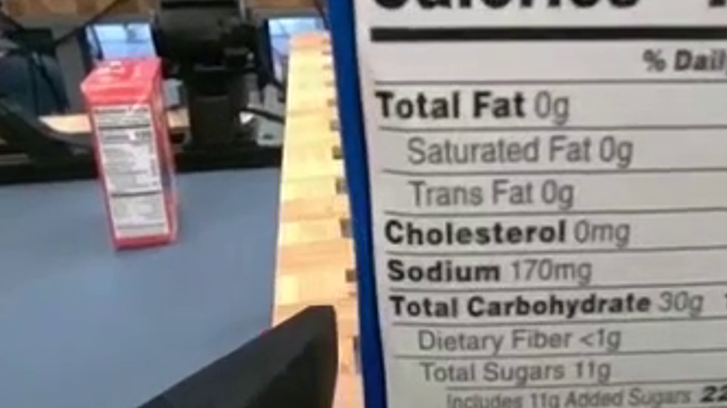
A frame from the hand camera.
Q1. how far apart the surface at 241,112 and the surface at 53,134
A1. 6.5 inches.

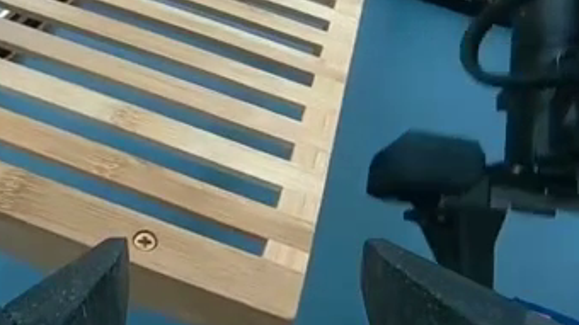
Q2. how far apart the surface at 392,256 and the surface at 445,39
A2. 25.1 inches.

